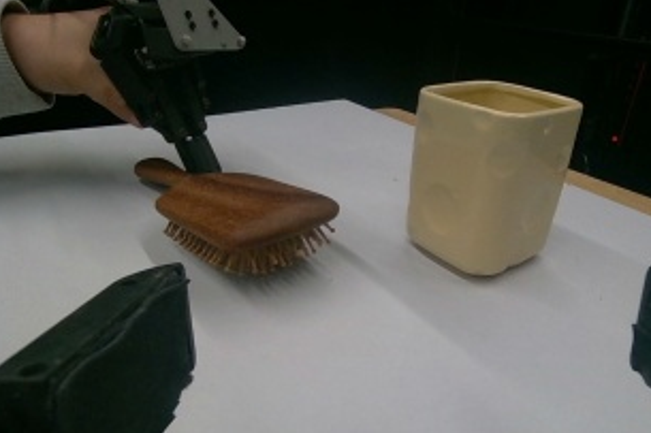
Would the centre of the photo get closer to the cup if the cup were nudged slightly leftward? Yes
If the cup were pushed sideways toward the image's nearest edge, would it go left or right? Right
